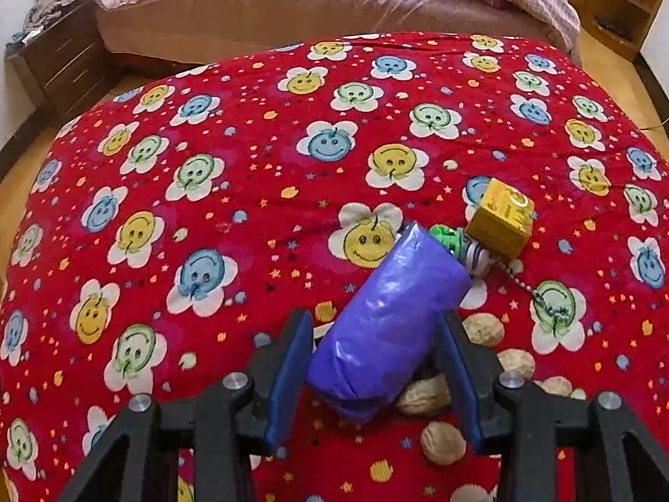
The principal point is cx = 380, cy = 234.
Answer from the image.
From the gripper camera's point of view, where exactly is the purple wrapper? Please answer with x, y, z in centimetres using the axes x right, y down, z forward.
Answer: [0.1, 3.7, 11.4]
